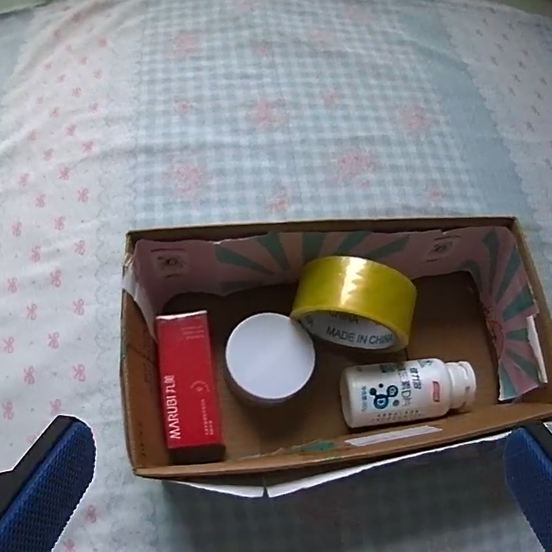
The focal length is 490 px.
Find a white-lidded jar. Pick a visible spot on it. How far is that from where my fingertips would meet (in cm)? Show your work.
Where the fingertips would meet: at (302, 412), depth ≈ 13.1 cm
White-lidded jar: at (268, 355), depth ≈ 37.0 cm
Ahead = object depth - fingertip depth = 37.0 - 13.1 = 23.9 cm
Right of the fingertips ≈ -2.6 cm
Down from the fingertips ≈ 1.9 cm
Straight-line distance = √(ahead² + right² + down²) = √(23.9² + (-2.6)² + 1.9²) = 24.1 cm
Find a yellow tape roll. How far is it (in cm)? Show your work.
Pixel: (354, 300)
Edges: (296, 292), (413, 313)
Span in the image = √((413 - 296)² + (313 - 292)²) = 119 px
True span ≈ 9.0 cm
Depth = focal length × true span / span in the image = 490 × 9.0 / 119 = 37.1 cm
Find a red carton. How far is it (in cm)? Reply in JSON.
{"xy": [189, 386], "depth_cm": 35.4}
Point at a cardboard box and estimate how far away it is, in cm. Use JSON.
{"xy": [348, 454], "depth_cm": 29.3}
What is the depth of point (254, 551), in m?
0.345
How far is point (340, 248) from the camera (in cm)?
38.7
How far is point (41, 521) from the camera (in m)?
0.082
